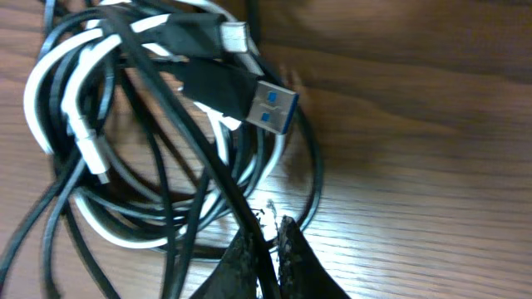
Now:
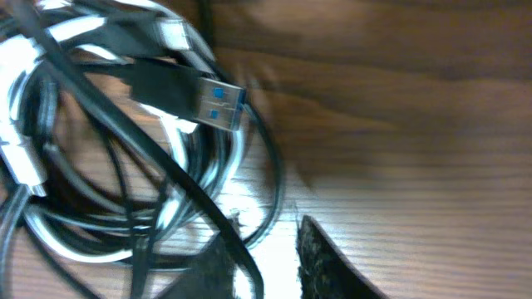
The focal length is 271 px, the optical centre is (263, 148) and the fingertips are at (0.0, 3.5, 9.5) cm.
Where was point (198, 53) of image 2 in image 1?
[251, 55]
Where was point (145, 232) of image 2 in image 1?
[179, 222]
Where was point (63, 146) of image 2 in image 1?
[110, 137]
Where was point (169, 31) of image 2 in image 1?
[229, 33]
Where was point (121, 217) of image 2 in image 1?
[159, 206]
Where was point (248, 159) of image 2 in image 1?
[285, 157]
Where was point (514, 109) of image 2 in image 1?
out of view
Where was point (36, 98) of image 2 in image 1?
[93, 91]
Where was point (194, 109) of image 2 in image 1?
[246, 110]
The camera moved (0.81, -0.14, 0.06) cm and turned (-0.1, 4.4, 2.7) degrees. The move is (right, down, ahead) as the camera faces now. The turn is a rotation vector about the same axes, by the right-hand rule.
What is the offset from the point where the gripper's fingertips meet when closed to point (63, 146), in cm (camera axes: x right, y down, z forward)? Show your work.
Same point in image 1: (110, 137)
Lens distortion: small
With the camera's turn undone = (110, 137) rotated by (0.1, -4.4, -2.7) degrees = (81, 144)
Shift in x = 81 - 63 = 18 px
Pixels from centre = 81 - 263 = -182 px
Depth = (focal length × move right - pixels from centre × move ahead) / shift = (271 × 0.81 - (-182) × 0.06) / 18 = (219.51 - (-10.92)) / 18 = 230.43 / 18 = 12.8 cm
Right of the camera ≈ -9.6 cm
Down from the camera ≈ -0.1 cm
From the fingertips = (right, down, depth) - fingertips = (-9.6, -0.1, 12.8) - (0.0, 3.5, 9.5) = (-9.6, -3.6, 3.3) cm
Between the fingers? no
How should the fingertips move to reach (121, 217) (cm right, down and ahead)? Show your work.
Same point in image 1: (159, 206)
Lens distortion: small, but the shift is too small to rely on once the turn is undone
Estimated depth ≈ 13.1 cm
Right of the camera = (x - centre x) × depth / focal length = (121 - 263) × 13.1 / 271 = -6.9 cm
Down from the camera = (y - centre y) × depth / focal length = (217 - 148) × 13.1 / 271 = 3.3 cm
From the fingertips = (right, down, depth) - fingertips = (-6.9, 3.3, 13.1) - (0.0, 3.5, 9.5) = (-6.9, -0.2, 3.6) cm
Between the fingers? no
